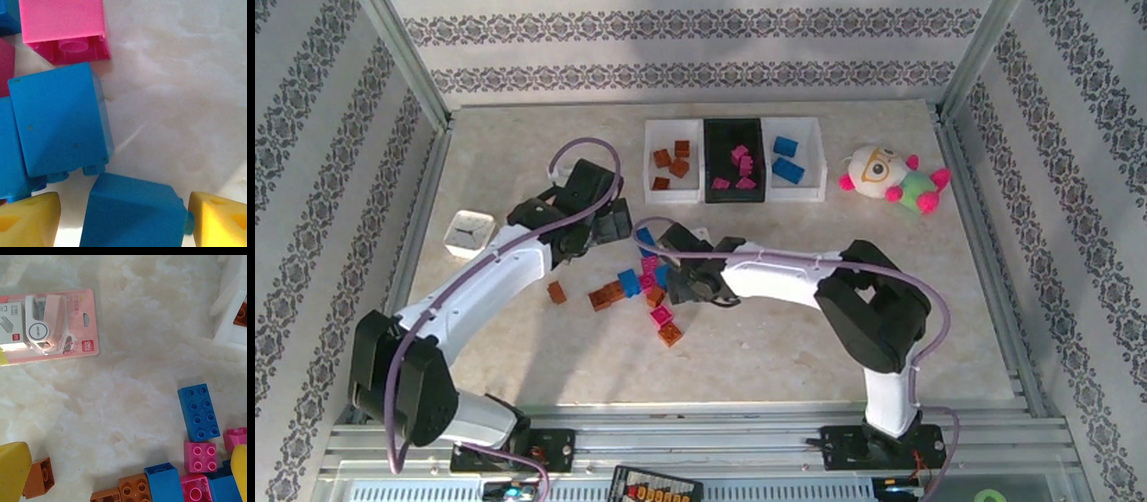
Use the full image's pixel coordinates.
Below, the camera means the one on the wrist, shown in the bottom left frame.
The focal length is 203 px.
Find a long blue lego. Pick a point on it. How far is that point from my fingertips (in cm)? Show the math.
Where the fingertips would meet: at (131, 454), depth ≈ 9.4 cm
Long blue lego: at (198, 412), depth ≈ 23.5 cm
Forward = object depth - fingertip depth = 23.5 - 9.4 = 14.1 cm
Right of the fingertips ≈ 8.0 cm
Down from the fingertips ≈ 0.3 cm
Straight-line distance = √(forward² + right² + down²) = √(14.1² + 8.0² + 0.3²) = 16.2 cm
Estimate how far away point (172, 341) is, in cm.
27.2
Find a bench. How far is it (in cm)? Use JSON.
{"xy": [122, 358], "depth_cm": 26.3}
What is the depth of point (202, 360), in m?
0.269
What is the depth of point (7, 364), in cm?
25.1
